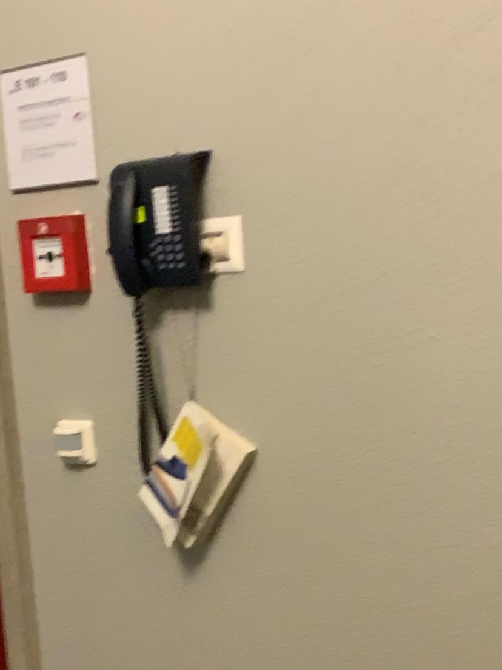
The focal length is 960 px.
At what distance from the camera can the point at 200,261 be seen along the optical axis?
1.59 meters

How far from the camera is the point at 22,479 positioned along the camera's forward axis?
1.88m

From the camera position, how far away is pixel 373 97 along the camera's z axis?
142 centimetres

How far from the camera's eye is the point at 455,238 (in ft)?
4.50

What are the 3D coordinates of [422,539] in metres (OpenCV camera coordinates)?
(0.26, 0.31, 1.44)

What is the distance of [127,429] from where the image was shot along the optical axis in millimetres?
1726

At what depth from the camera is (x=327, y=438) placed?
59.5 inches

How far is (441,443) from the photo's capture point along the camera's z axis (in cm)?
141

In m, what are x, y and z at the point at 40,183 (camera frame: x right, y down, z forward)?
(-0.38, -0.27, 1.78)

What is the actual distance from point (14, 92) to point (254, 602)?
1015 millimetres

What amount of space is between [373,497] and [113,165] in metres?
0.71

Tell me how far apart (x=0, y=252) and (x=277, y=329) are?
24.2 inches

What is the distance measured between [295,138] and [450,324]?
373 mm

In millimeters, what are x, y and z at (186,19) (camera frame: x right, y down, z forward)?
(-103, -500, 1580)

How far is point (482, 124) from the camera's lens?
134 centimetres

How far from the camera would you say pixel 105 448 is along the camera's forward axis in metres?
1.76
